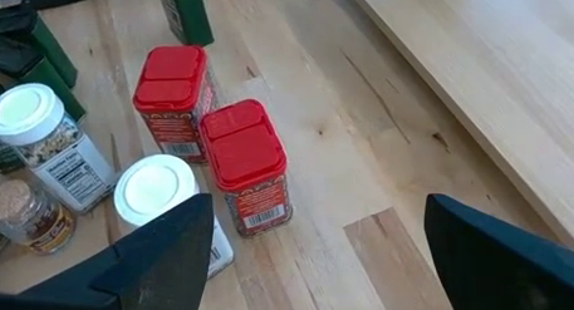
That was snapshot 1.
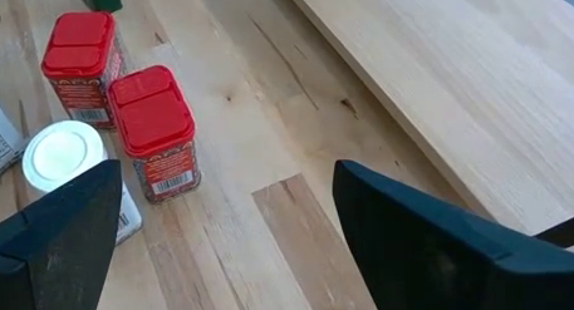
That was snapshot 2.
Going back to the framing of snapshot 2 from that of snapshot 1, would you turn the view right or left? right
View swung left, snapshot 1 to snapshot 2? no
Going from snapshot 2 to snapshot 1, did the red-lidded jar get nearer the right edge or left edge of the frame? right edge
